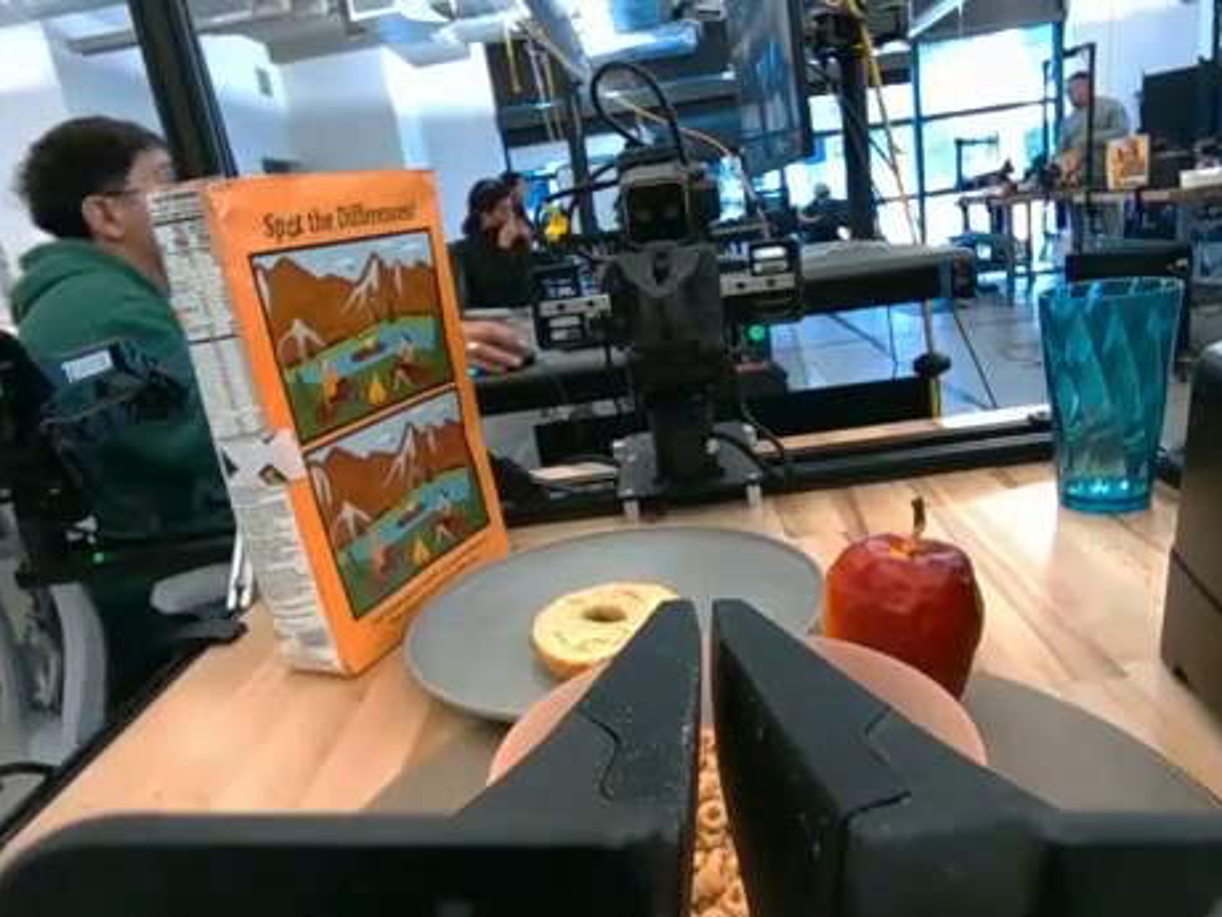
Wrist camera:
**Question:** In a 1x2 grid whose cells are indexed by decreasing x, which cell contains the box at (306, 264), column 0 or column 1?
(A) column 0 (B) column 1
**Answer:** (B) column 1

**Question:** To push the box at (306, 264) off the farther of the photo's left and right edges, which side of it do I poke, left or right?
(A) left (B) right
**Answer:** (A) left

